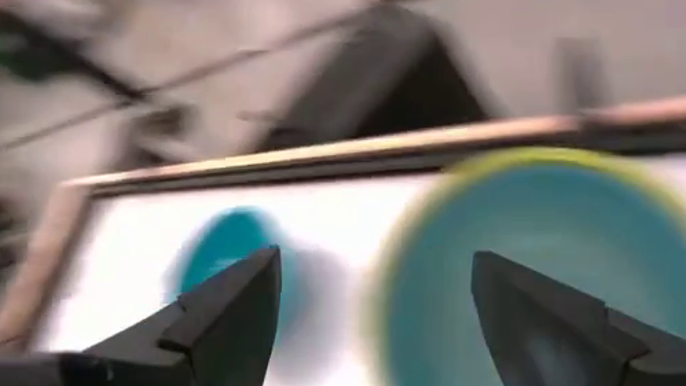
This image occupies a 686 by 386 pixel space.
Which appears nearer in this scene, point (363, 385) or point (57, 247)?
point (363, 385)

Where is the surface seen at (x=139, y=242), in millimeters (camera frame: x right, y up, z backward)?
(-285, -69, -621)

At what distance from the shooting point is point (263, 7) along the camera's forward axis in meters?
2.453

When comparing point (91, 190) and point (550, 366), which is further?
point (91, 190)

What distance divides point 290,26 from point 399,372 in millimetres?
2141

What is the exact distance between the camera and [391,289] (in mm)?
314

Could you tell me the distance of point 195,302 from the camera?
74 mm

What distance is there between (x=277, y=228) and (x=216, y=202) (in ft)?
0.403

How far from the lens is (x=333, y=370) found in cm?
37.8

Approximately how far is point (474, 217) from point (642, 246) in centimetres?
9.9

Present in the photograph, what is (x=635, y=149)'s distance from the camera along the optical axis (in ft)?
1.039

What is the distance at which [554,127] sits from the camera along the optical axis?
345 mm

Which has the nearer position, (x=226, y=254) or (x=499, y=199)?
(x=499, y=199)

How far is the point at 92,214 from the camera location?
73.1 cm

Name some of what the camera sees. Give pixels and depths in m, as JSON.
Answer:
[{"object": "light blue bowl", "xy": [569, 236], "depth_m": 0.287}]

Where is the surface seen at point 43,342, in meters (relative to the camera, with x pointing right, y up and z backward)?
(-0.429, -0.214, -0.630)

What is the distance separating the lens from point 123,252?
633 millimetres

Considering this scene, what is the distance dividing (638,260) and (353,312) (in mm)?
223
